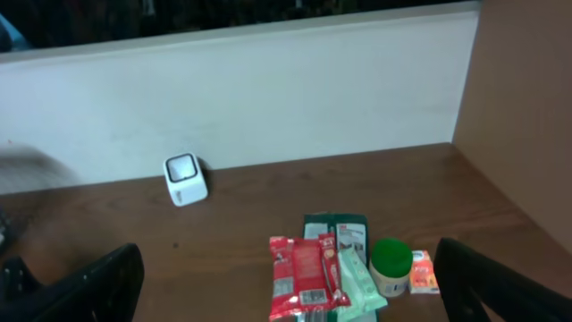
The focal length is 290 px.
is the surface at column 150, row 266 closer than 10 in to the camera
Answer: No
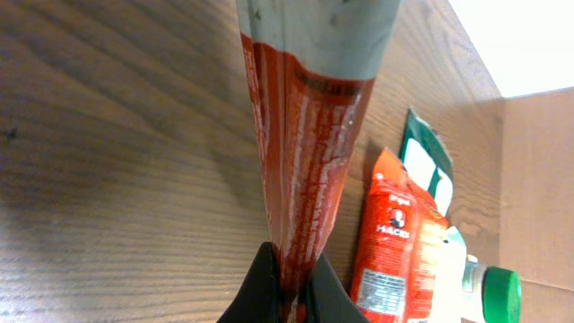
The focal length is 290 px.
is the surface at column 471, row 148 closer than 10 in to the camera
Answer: No
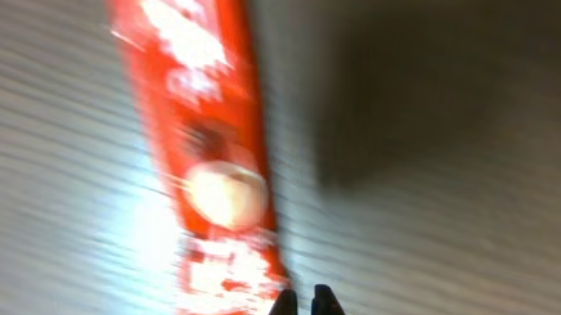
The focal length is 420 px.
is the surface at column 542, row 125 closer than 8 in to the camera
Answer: Yes
